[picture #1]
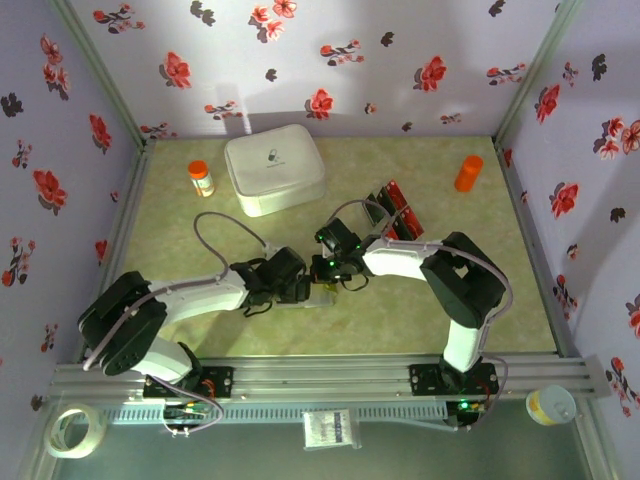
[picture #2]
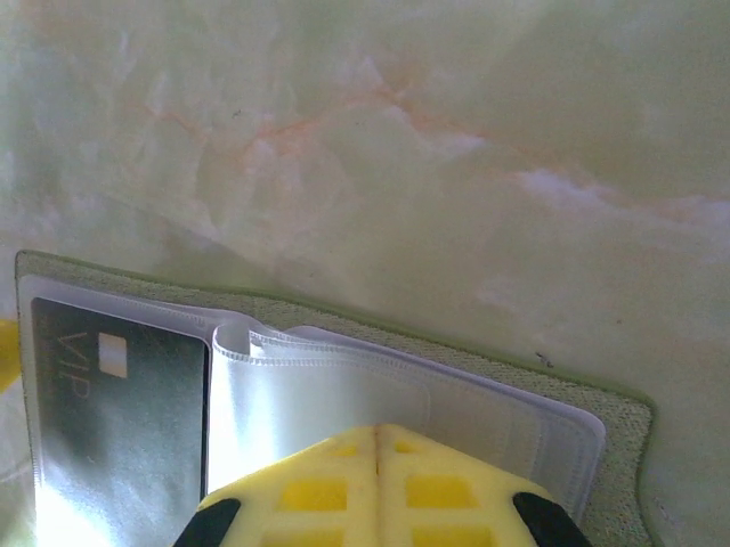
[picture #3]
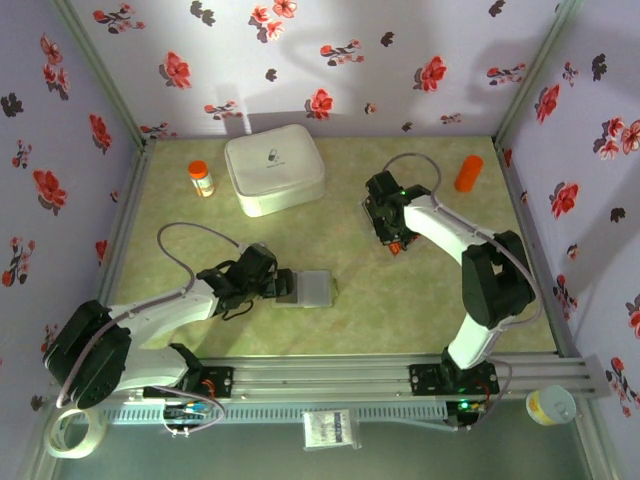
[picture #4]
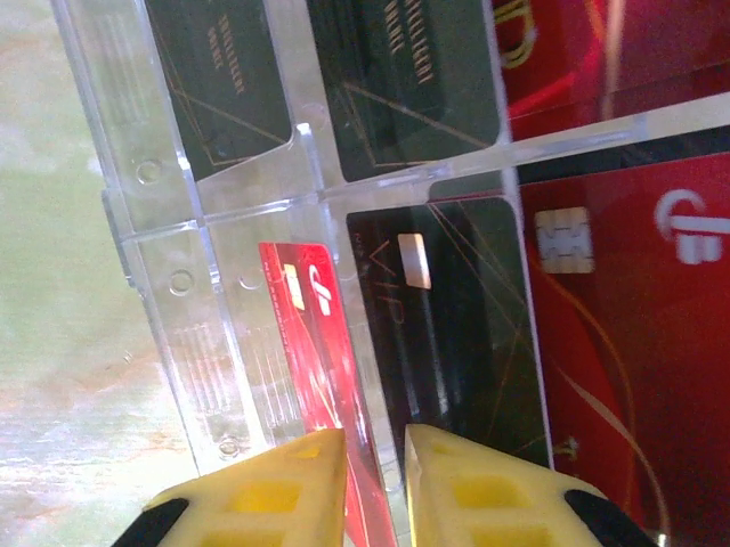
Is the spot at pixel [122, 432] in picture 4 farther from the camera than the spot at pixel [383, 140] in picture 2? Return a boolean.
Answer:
True
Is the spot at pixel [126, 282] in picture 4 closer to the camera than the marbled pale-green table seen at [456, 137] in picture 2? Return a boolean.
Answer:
False
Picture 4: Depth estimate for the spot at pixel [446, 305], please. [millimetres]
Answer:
84mm.
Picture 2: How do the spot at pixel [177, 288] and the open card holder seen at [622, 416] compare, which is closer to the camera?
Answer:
The open card holder seen at [622, 416].
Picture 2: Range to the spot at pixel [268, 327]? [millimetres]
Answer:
101mm.
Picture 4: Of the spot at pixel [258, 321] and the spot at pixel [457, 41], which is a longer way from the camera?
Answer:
The spot at pixel [258, 321].
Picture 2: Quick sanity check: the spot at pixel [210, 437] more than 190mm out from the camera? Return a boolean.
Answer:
False
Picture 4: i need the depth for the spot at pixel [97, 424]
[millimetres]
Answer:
149mm.
